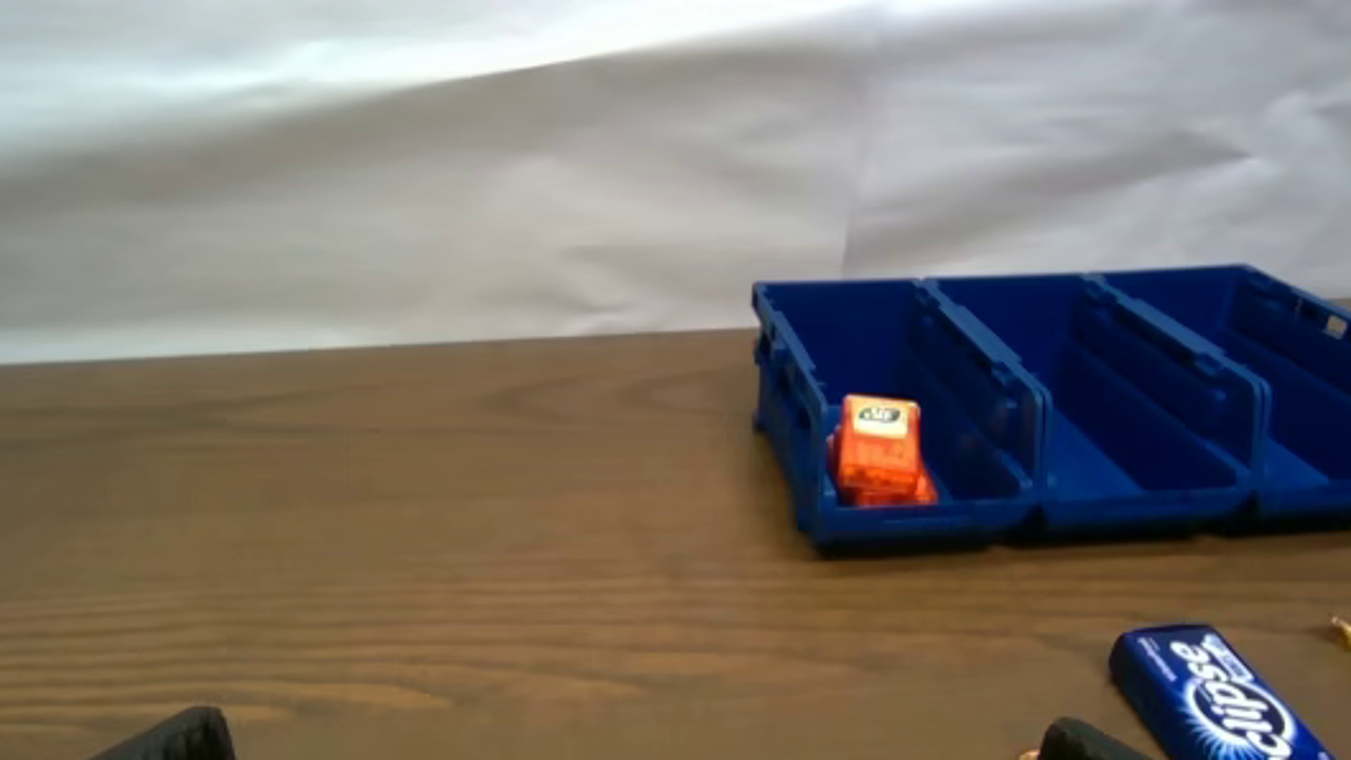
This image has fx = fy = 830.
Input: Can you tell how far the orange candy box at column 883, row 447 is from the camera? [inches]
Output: The orange candy box at column 883, row 447 sits about 15.3 in away.
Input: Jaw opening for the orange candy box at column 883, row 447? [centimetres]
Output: That'd be about 4.0 cm.
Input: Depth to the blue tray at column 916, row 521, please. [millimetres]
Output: Looks like 371 mm.
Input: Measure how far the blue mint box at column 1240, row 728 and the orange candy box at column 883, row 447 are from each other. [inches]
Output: roughly 6.7 in
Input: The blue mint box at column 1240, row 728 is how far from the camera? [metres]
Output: It's roughly 0.273 m from the lens.
